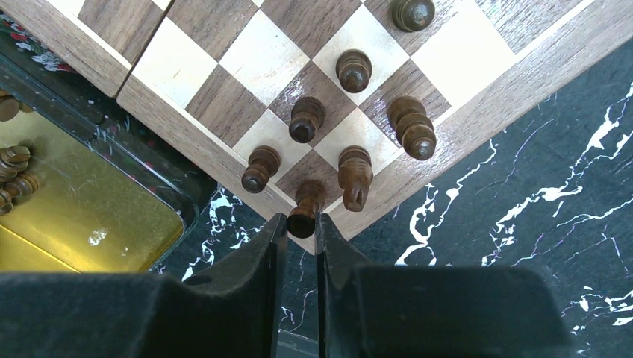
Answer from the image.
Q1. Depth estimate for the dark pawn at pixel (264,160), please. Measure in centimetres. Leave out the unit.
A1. 15.9

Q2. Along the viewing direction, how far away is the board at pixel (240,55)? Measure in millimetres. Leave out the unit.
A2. 144

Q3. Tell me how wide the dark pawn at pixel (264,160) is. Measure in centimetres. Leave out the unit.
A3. 1.2

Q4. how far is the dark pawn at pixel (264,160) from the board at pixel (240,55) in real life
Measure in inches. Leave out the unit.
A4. 1.9

